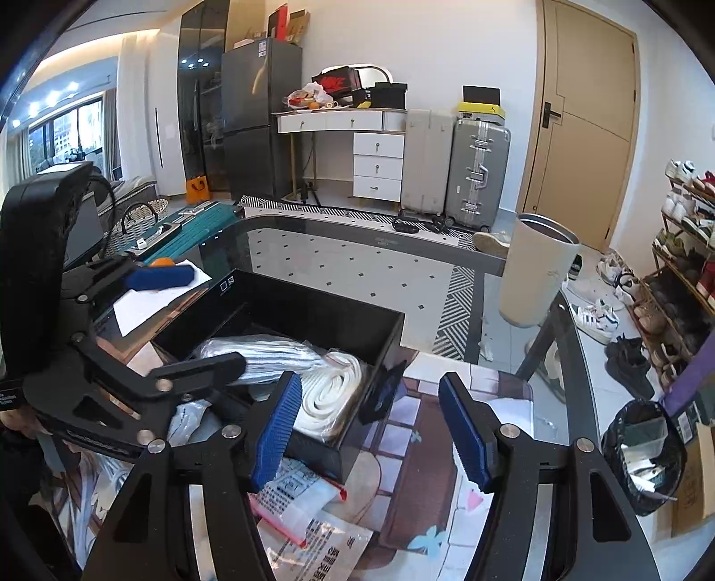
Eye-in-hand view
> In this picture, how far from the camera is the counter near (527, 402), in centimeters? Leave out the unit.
22.6
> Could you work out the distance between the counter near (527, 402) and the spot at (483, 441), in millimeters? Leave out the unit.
205
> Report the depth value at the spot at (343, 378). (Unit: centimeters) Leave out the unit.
21.2
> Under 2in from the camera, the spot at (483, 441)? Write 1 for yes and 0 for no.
0
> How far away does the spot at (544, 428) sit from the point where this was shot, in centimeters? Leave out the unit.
20.4
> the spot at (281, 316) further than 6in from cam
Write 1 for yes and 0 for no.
1
